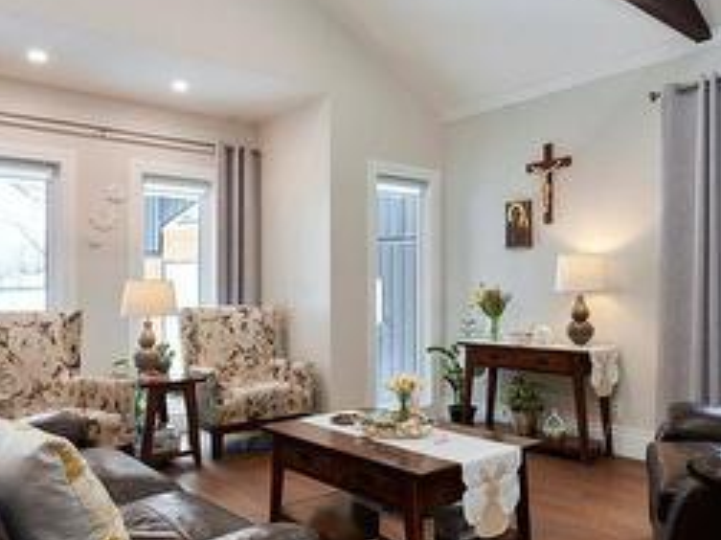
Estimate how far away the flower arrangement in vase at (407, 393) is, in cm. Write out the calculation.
Edges: (404, 372), (404, 420)
Real span ≈ 21.6 cm
Span in pixels = 420 - 372 = 48 px
Focal length ≈ 660 px
Depth = focal length · real span / span in pixels = 660 · 21.6 / 48 = 297.0 cm
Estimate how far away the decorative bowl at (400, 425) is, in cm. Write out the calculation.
Edges: (359, 428), (432, 425)
Real span ≈ 32.5 cm
Span in pixels = √((432 - 359)² + (428 - 425)²) = 73 px
Depth = focal length · real span / span in pixels = 660 · 32.5 / 73 = 293.8 cm
